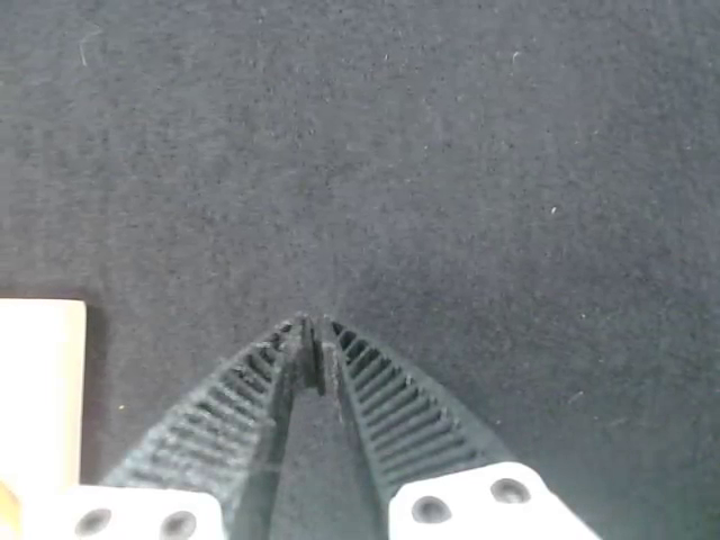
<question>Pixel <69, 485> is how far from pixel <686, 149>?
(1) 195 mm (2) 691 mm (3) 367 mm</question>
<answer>(1) 195 mm</answer>
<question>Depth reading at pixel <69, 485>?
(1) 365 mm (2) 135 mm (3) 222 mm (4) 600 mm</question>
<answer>(2) 135 mm</answer>
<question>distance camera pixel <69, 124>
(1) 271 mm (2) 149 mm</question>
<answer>(2) 149 mm</answer>
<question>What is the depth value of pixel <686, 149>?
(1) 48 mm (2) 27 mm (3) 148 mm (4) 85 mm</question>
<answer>(3) 148 mm</answer>
